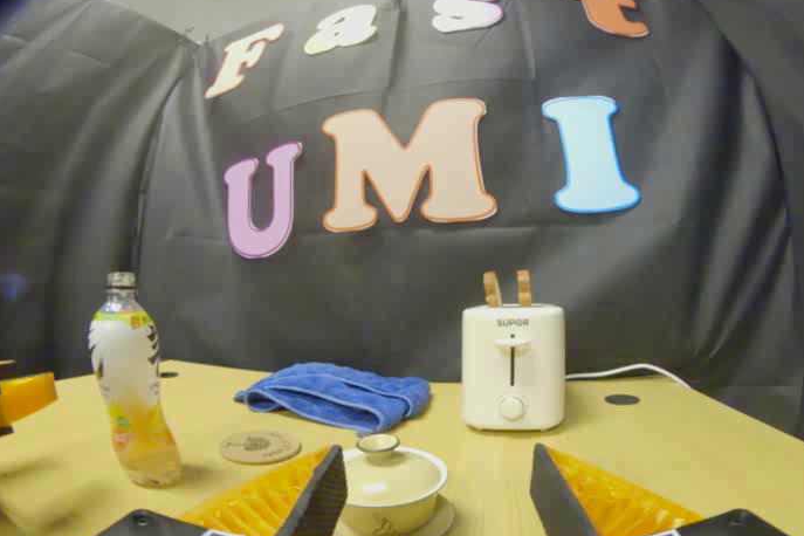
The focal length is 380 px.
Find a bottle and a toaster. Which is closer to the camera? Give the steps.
Bottle: at (131, 386), depth ≈ 22.6 cm
Toaster: at (513, 365), depth ≈ 45.2 cm
Depths: 22.6 < 45.2
Closer to the camera: bottle
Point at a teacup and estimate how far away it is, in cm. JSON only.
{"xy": [393, 492], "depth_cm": 20.4}
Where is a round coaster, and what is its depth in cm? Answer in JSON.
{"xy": [260, 446], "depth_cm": 36.8}
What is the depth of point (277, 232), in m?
0.86
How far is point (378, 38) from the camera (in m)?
0.84
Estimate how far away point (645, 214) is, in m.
0.69
